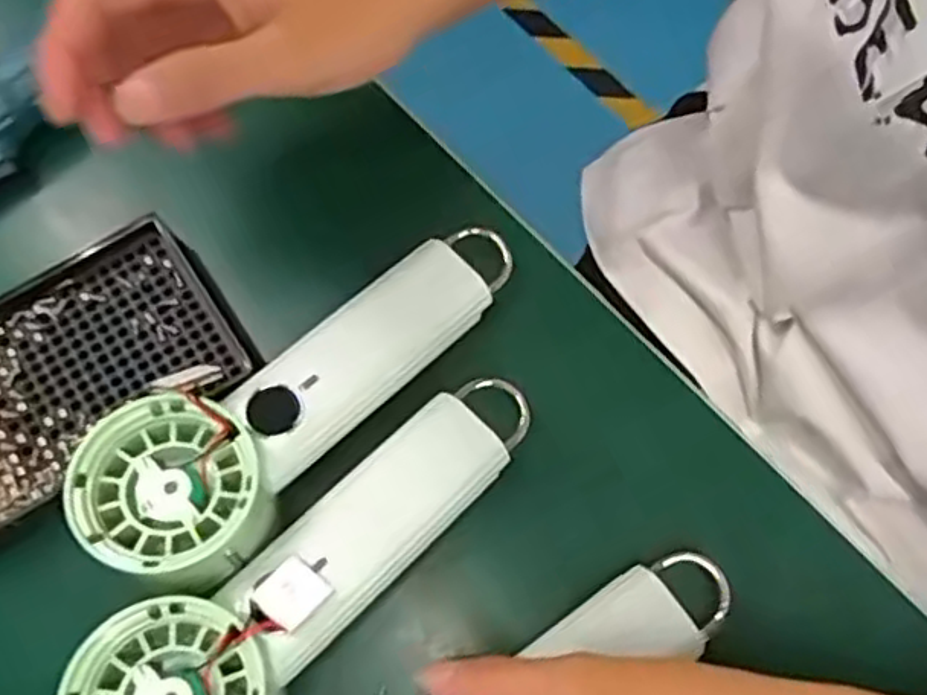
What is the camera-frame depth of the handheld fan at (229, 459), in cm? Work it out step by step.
Edges: (471, 226), (124, 573)
Actual size across the line of sight: about 19.4 cm
Apparent size = sqrt((471 - 124)^2 + (573 - 226)^2) = 491 px
Focal length: about 860 px
Distance from the camera = focal length * actual size / apparent size = 860 * 19.4 / 491 = 34.0 cm
